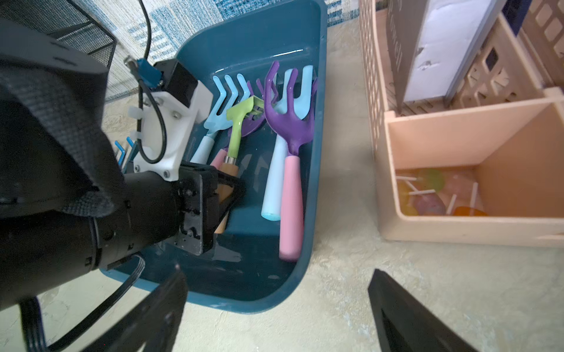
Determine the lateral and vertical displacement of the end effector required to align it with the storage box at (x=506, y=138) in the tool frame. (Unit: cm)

Slide 15.9 cm right and 4.7 cm up.

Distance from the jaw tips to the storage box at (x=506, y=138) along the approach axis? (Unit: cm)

7.4 cm from the fingertips.

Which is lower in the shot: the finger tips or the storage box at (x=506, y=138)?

In the shot, the finger tips appear lower than the storage box at (x=506, y=138).

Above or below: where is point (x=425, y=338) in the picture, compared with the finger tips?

Point (x=425, y=338) appears below the finger tips in the picture.

